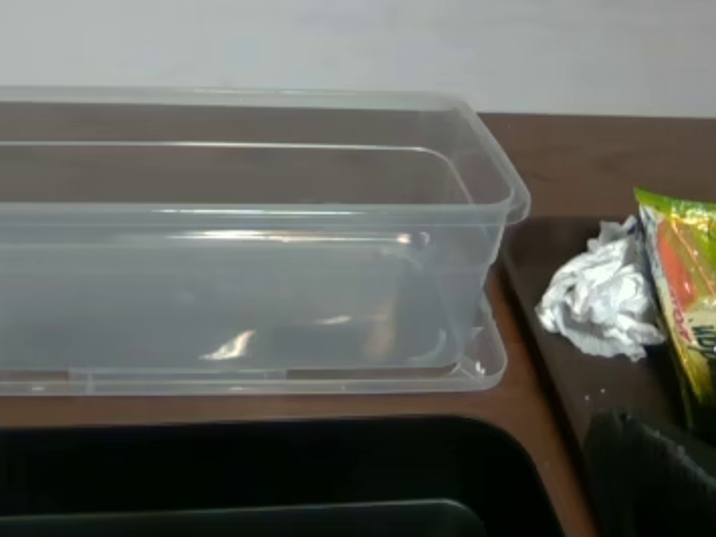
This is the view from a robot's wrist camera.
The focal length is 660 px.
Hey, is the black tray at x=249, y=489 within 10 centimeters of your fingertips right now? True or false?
false
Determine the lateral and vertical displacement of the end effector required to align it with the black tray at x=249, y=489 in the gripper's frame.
left 1.8 centimeters, down 14.5 centimeters
